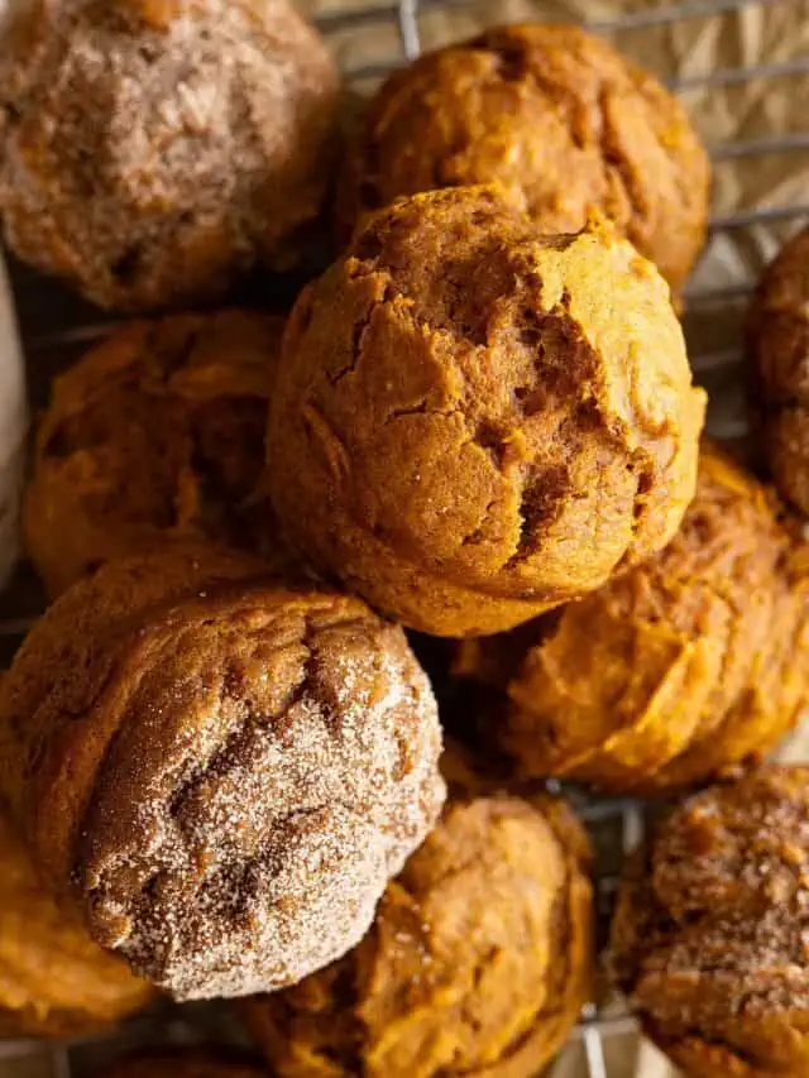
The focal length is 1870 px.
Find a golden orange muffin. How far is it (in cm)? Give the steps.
Location: (480, 415)
Edges: (314, 563), (647, 263)
Span in the image = √((647 − 314)² + (563 − 263)²) = 448 px
Physical span ≈ 6.7 cm
Depth = focal length × physical span ÷ span in the image = 1870 × 6.7 ÷ 448 = 28.0 cm
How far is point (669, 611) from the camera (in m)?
0.33
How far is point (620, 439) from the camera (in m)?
0.28
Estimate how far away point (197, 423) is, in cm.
34.9
